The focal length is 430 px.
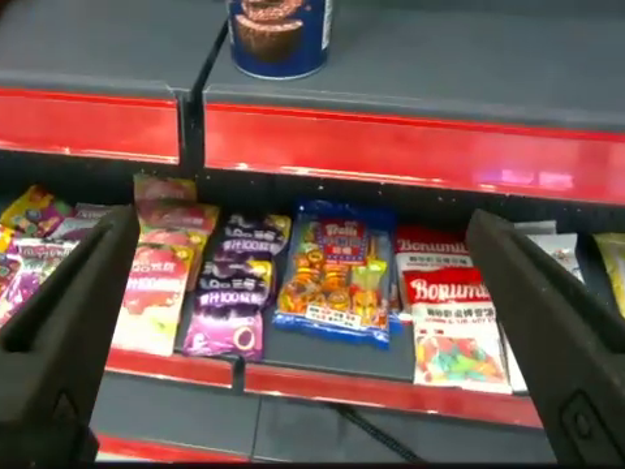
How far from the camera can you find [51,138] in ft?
0.896

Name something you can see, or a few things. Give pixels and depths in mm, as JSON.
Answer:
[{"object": "red rail", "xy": [430, 143], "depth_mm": 262}]

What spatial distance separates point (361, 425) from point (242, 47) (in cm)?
84.3

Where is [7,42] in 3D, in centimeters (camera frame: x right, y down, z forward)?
(-22.4, -14.1, 29.6)

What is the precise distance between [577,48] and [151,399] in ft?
3.038

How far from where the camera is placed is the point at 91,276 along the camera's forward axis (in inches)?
3.73

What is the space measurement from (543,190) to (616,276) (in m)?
0.542

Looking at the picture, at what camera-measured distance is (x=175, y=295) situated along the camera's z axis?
60.2cm

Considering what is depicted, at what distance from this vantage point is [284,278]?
0.633 m

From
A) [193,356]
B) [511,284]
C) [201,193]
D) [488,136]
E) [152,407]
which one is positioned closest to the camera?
[511,284]

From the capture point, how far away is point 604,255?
0.725 meters

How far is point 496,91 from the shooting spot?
10.83 inches

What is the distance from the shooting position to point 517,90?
27.7 centimetres

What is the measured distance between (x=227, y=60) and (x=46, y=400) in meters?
0.264

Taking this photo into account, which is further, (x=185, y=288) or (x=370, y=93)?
(x=185, y=288)

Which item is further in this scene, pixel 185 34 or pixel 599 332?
pixel 185 34

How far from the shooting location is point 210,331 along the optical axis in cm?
58.2

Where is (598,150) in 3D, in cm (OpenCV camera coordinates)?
(16.2, -4.8, 26.1)
